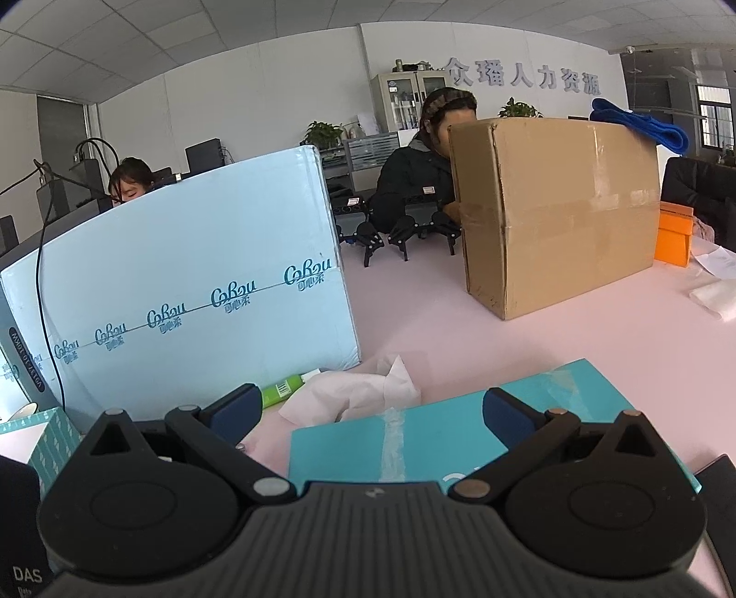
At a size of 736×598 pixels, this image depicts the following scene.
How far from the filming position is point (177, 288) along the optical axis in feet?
1.080

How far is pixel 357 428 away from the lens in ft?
0.962

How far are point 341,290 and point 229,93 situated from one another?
12.556ft

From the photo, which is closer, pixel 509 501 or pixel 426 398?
pixel 509 501

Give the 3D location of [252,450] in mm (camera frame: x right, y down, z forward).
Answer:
(-127, 153, 325)

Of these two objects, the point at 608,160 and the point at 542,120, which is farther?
the point at 608,160

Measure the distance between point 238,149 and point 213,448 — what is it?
391.5 cm

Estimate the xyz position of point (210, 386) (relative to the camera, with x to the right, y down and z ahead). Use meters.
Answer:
(-0.200, 0.100, 0.383)

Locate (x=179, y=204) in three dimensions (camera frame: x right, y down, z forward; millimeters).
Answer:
(-197, -104, 300)

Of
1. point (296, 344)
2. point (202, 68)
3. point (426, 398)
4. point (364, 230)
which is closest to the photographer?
point (426, 398)

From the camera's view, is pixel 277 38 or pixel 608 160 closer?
pixel 608 160

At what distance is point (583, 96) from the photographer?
12.027ft

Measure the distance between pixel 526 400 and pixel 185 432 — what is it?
0.932ft

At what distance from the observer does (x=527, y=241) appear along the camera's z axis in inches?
16.34

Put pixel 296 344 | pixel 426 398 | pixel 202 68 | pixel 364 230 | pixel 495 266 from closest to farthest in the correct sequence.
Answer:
pixel 426 398 → pixel 296 344 → pixel 495 266 → pixel 364 230 → pixel 202 68

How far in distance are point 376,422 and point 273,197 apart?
9.47 inches

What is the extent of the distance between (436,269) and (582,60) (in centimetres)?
547.1

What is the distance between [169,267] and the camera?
0.319 m

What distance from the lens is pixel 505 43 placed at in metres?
3.251

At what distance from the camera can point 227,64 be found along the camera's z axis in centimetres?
286.9

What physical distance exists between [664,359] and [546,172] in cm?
28.8

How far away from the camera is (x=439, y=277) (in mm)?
648

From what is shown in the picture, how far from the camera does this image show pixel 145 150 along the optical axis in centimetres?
299.8
